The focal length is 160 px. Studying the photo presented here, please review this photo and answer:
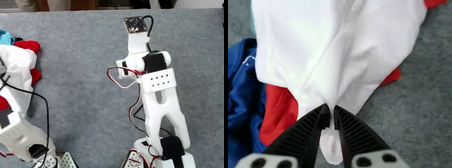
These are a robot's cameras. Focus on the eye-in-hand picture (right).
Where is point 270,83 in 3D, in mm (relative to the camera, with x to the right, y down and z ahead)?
(-63, 2, 156)

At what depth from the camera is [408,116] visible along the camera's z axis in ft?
0.788

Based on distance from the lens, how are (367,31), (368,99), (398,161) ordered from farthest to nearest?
(368,99), (367,31), (398,161)

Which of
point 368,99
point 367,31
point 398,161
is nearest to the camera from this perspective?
point 398,161

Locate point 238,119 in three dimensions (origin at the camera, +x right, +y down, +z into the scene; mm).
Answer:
(-99, 38, 163)

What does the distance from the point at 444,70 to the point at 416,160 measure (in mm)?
149

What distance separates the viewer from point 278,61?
0.517ft

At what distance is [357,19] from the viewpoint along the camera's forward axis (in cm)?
15.7

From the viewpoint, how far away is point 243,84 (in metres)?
0.160

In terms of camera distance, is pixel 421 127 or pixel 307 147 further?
pixel 421 127

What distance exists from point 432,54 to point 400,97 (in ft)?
0.235

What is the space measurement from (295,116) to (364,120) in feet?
0.387

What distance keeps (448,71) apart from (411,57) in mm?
57

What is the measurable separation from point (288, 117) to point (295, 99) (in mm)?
20

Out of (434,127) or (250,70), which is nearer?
(250,70)

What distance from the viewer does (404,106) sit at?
0.237 metres

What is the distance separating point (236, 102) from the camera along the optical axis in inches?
6.39

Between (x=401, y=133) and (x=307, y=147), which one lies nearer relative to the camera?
(x=307, y=147)

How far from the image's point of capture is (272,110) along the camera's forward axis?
159 millimetres

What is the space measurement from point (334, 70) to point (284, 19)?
2.73 inches

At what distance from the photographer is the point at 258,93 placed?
17.8 cm

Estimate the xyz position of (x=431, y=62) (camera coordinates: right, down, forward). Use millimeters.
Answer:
(132, -27, 220)

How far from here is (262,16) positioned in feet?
0.518
